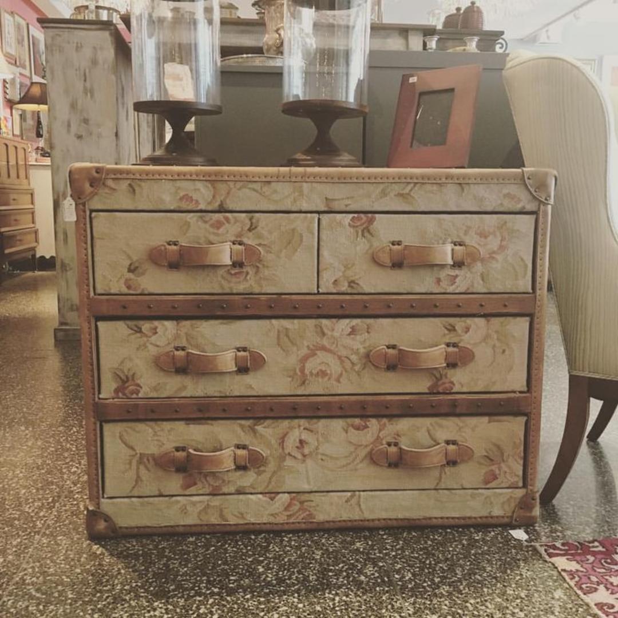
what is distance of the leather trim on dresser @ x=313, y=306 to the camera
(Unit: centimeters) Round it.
I'd estimate 207 cm.
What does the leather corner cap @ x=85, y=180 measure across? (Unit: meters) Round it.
The leather corner cap @ x=85, y=180: about 0.07 m.
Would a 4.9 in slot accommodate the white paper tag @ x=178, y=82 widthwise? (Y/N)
Y
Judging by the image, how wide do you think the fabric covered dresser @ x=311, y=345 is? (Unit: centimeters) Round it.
Approximately 94 cm.
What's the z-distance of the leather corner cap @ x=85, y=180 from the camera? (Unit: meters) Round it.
2.00 m from the camera.
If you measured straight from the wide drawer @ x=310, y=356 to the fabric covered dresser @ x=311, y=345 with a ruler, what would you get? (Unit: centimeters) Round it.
About 2 cm, straight-line.
